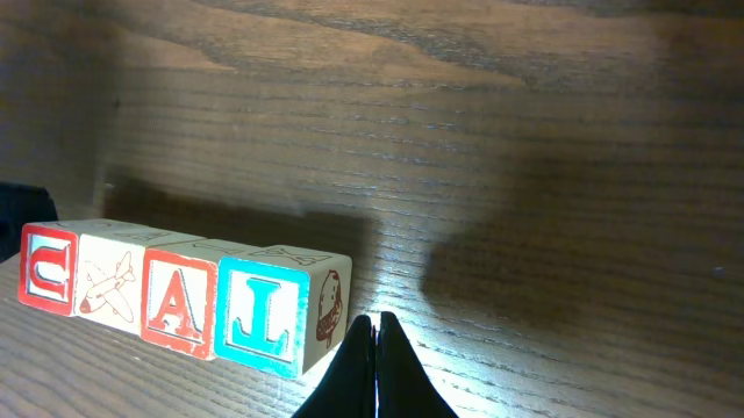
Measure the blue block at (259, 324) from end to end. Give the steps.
Actual size ≈ 2.9 cm
Opposite edges: (255, 368), (265, 264)
Size in the image = √((265 - 255)² + (368 - 264)²) = 104 px
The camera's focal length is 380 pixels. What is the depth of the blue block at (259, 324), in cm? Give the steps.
Distance from the camera = focal length × actual size / size in the image = 380 × 2.9 / 104 = 10.6 cm
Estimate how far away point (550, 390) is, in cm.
10.8
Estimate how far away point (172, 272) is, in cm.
11.4
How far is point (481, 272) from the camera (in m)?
0.113
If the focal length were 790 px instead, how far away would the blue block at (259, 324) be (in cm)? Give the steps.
Distance from the camera = focal length × actual size / size in the image = 790 × 2.9 / 104 = 22.0 cm
